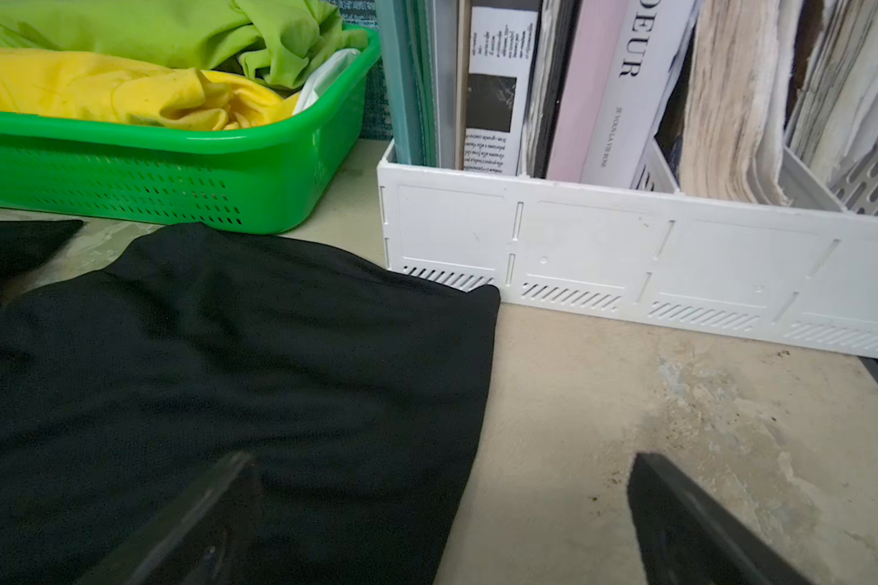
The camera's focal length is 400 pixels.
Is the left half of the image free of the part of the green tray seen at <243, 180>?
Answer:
No
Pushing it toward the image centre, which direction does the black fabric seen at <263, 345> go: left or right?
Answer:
Right
